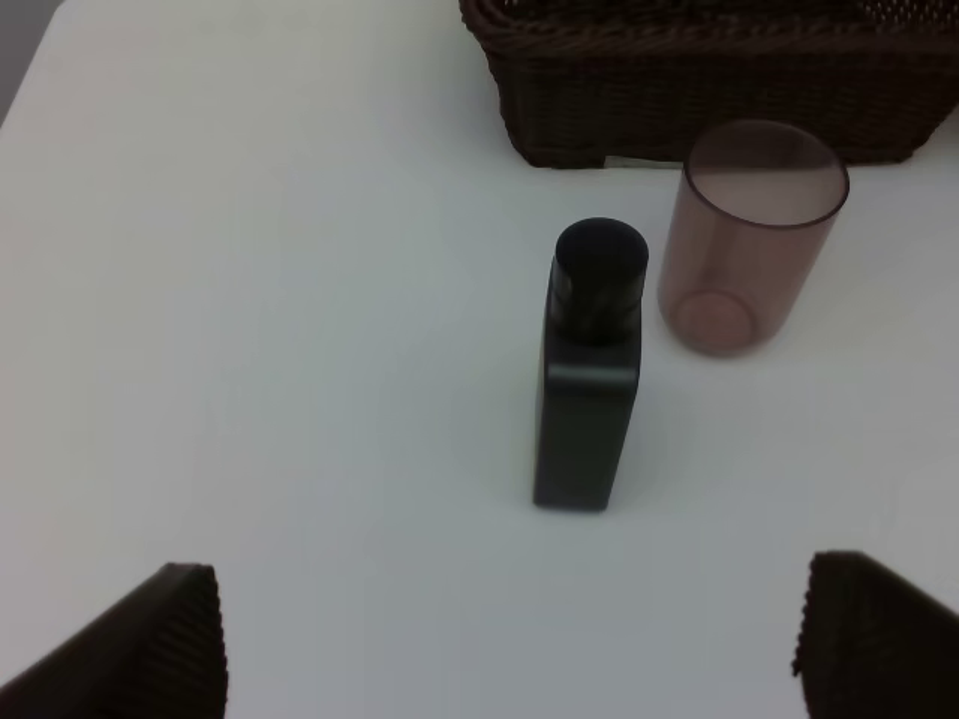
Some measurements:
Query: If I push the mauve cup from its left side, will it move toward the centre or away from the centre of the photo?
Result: away from the centre
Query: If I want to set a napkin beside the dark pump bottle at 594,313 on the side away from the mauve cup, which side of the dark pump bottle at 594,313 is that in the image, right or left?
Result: left
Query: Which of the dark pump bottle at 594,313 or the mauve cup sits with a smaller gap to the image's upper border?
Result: the mauve cup
